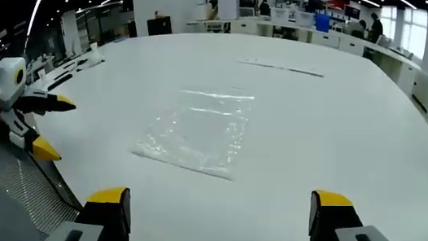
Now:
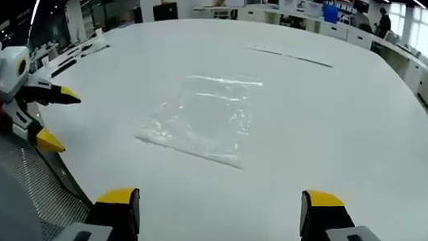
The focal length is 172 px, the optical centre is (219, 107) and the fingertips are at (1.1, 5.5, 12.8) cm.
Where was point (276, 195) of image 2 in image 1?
[270, 205]
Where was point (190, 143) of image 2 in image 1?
[185, 158]
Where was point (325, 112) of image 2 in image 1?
[318, 122]
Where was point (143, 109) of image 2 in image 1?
[138, 124]
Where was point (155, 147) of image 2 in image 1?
[150, 162]
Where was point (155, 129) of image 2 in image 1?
[149, 143]
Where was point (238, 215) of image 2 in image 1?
[233, 225]
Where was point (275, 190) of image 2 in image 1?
[269, 201]
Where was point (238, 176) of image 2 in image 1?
[232, 187]
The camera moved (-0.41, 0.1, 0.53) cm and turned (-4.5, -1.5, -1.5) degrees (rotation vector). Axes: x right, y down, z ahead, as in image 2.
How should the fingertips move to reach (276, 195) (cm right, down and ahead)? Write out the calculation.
Match in image 1: (270, 205)
Lens distortion: too large to triangulate
Estimated depth ≈ 16.6 cm
Right of the camera ≈ 6.4 cm
Down from the camera ≈ 9.9 cm
From the fingertips = (right, down, depth) − fingertips = (6.4, 9.9, 16.6) − (1.1, 5.5, 12.8) = (5.3, 4.4, 3.8) cm
Between the fingers? no
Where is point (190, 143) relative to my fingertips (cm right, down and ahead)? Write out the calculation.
Match in image 1: (185, 158)
Lens distortion: small
Without the rotation = (185, 158) rotated by (4.5, 1.5, 1.5) degrees = (189, 143)
Shift in x = 189 − 190 = -1 px, too small to triangulate
Estimated depth ≈ 23.3 cm
Right of the camera ≈ -3.9 cm
Down from the camera ≈ 5.1 cm
From the fingertips = (right, down, depth) − fingertips = (-3.9, 5.1, 23.3) − (1.1, 5.5, 12.8) = (-5.0, -0.4, 10.5) cm
Between the fingers? no
